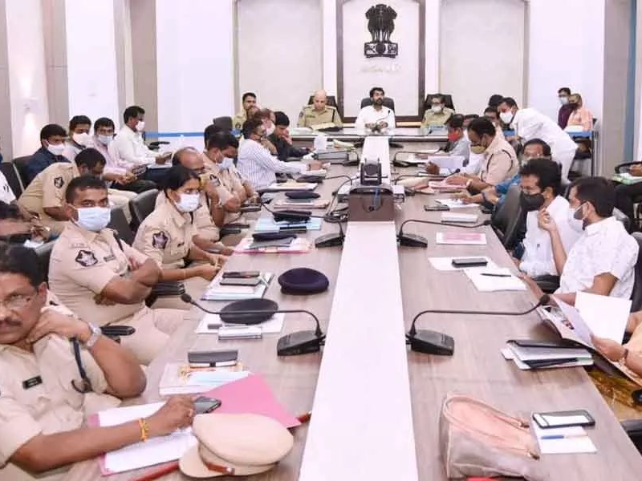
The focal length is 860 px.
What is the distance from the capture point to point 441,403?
2259 millimetres

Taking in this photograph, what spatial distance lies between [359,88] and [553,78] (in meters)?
3.05

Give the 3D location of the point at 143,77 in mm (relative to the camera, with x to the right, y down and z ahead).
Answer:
(-2533, -2327, 12284)

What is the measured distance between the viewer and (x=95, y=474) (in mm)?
1935

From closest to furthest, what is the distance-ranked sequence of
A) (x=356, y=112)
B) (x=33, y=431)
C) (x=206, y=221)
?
(x=33, y=431)
(x=206, y=221)
(x=356, y=112)

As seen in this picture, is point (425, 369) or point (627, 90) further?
point (627, 90)

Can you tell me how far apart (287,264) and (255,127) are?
3.69m

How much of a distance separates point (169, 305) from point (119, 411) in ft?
6.67

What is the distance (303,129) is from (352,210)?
660 centimetres

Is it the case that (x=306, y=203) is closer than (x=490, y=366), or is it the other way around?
(x=490, y=366)

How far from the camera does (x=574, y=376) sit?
8.10 feet

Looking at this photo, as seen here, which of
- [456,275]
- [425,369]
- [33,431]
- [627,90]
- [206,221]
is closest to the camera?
[33,431]

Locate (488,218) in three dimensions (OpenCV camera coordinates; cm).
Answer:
(103, -14, 528)

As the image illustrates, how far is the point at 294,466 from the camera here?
1.93 meters

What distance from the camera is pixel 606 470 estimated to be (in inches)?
74.9

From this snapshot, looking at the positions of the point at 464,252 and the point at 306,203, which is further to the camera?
the point at 306,203

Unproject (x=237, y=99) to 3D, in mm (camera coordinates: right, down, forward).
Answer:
(-1325, -2247, 13751)

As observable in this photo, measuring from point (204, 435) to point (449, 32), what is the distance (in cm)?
1288

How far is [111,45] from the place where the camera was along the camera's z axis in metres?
10.3

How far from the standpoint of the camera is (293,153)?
891 cm

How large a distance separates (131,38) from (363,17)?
3.83 m

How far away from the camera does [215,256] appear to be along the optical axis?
14.8 ft

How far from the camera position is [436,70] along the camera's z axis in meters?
13.9
